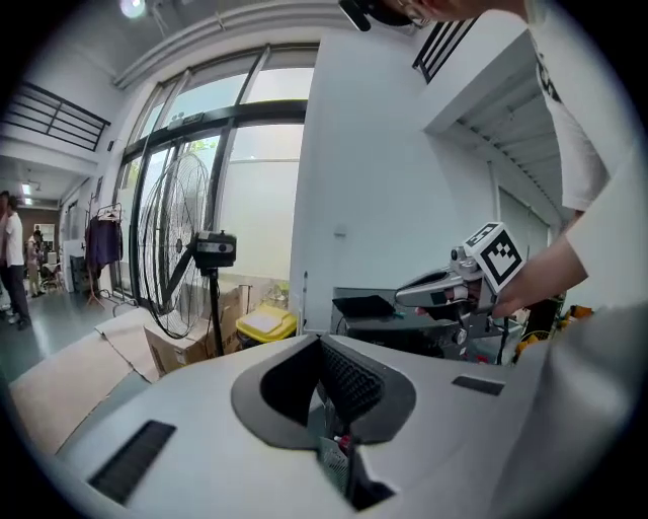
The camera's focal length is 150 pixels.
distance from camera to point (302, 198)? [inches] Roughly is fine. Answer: About 44 in.
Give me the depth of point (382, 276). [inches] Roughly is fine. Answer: 47 in or so.
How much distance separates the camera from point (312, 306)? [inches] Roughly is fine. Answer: 47 in from the camera.
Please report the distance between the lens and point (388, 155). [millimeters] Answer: Its depth is about 1103 mm.
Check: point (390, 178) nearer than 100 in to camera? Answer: Yes.
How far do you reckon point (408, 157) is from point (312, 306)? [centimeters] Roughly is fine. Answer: It comes to 154 cm.
